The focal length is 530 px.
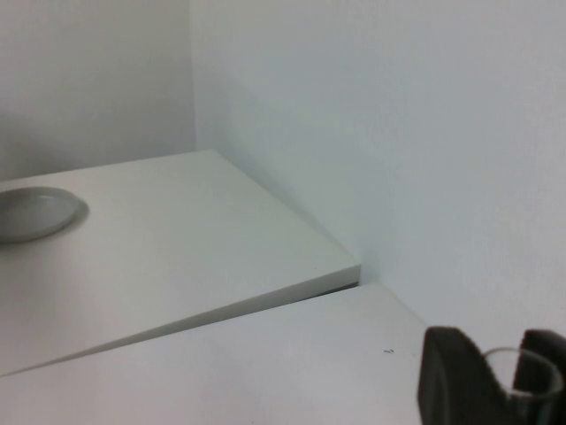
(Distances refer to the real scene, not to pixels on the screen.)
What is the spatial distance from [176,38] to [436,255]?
0.74 m

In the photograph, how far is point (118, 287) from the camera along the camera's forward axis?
679mm

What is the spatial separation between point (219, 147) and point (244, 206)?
0.26 metres

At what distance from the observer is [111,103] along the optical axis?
1086mm

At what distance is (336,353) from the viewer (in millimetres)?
582

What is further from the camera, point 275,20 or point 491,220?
point 275,20

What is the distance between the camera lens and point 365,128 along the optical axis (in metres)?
0.65

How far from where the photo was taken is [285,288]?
67.5 centimetres

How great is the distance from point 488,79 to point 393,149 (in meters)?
0.15

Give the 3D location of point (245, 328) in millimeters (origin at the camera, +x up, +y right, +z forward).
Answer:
(-128, -35, 618)

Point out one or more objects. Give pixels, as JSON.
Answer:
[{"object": "test tube", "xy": [509, 356]}]

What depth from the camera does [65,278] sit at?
2.287 ft

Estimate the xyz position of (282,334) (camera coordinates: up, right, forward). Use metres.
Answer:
(-0.132, 0.008, 0.611)

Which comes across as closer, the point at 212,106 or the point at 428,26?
the point at 428,26

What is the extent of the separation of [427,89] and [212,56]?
1.863 feet

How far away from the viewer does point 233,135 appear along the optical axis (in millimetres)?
1010

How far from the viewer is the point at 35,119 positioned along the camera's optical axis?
104.0 centimetres

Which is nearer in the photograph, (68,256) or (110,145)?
(68,256)
